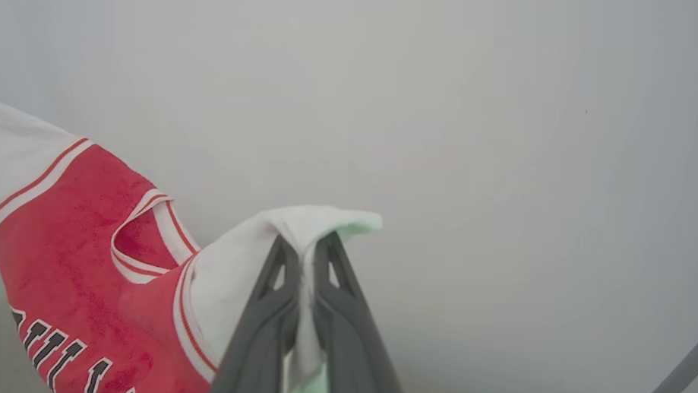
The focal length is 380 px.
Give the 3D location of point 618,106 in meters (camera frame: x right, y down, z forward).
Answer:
(0.286, -0.097, 0.431)

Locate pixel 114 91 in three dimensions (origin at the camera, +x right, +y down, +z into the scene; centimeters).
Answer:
(-45.2, -20.2, 66.6)

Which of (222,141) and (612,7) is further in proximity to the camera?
(222,141)

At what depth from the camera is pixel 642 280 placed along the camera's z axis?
0.525 meters

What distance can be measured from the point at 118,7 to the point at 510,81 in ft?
1.993

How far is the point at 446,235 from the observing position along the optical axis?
583 millimetres

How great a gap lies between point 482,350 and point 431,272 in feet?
0.549

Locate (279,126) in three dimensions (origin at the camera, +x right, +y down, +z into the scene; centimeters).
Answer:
(-11.0, -11.0, 58.3)

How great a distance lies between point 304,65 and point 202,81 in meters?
0.191

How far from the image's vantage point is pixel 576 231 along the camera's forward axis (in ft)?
1.701

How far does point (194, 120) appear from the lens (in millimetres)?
636

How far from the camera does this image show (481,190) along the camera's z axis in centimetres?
53.2

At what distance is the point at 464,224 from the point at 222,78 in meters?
0.427

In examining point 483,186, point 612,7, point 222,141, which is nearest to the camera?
point 612,7

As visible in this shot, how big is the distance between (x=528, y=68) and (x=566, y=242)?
0.776 ft

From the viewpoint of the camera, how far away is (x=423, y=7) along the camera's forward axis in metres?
0.436

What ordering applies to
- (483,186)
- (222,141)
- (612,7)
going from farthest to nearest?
(222,141) → (483,186) → (612,7)

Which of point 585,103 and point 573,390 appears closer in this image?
point 585,103

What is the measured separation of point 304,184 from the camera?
62.3 cm

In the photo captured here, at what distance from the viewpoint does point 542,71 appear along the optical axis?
43.6cm

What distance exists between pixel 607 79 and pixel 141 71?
67.5 cm

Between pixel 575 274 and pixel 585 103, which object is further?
pixel 575 274

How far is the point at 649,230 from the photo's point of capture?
49.0 cm
